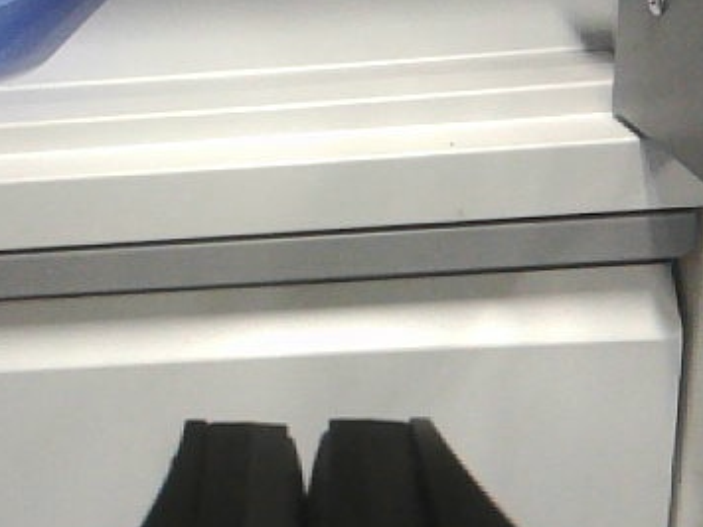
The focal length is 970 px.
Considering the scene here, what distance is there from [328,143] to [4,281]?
0.386 feet

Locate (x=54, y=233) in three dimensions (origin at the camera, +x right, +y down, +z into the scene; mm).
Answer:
(-96, -10, 313)

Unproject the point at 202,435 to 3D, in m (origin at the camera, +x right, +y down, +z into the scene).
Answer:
(-0.017, 0.019, 0.109)

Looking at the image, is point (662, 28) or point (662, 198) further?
point (662, 198)

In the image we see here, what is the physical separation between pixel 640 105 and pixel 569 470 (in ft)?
0.440

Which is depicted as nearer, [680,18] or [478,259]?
[680,18]

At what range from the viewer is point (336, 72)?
369mm

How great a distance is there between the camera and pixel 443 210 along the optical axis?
308mm

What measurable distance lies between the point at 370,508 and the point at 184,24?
15.21 inches

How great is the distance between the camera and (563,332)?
0.331m

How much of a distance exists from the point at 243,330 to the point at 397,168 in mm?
79

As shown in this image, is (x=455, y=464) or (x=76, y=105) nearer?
(x=455, y=464)

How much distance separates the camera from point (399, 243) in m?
0.315

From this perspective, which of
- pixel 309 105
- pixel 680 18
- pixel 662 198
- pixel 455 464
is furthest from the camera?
pixel 309 105

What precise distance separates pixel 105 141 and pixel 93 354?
0.241 feet

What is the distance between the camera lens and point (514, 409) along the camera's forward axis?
0.343 metres

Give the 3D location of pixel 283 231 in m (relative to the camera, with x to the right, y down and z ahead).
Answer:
(-0.022, -0.010, 0.311)

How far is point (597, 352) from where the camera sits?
0.334m

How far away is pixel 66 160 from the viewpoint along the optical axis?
31.2cm

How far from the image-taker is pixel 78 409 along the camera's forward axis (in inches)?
13.49

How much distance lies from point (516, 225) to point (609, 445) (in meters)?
0.092

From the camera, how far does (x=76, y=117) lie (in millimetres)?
341

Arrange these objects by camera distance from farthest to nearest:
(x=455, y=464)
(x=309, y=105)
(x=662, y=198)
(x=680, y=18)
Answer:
(x=309, y=105), (x=662, y=198), (x=680, y=18), (x=455, y=464)
